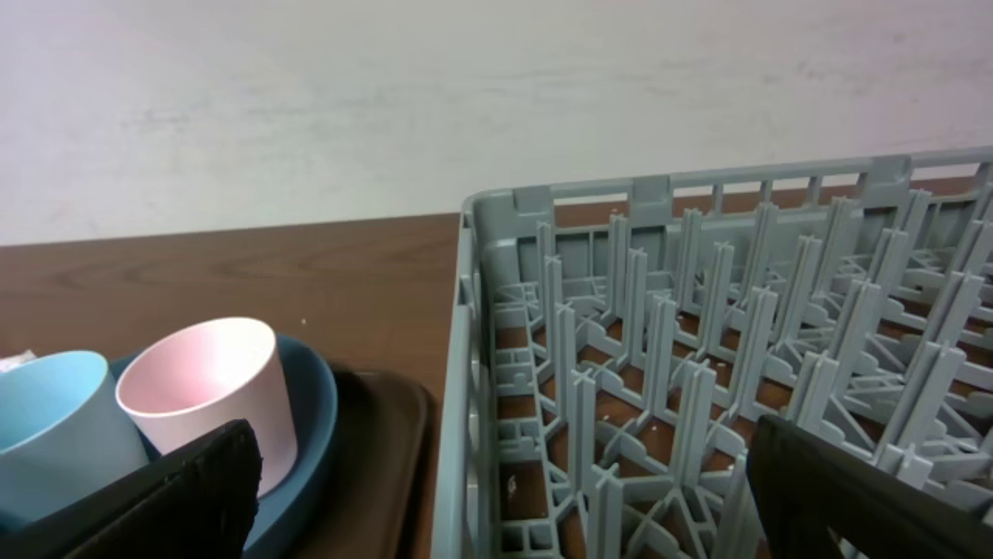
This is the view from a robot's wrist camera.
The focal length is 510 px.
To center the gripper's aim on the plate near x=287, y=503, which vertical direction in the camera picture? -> down
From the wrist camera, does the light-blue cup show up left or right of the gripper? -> left
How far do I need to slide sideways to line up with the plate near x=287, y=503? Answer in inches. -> 3.7 inches left
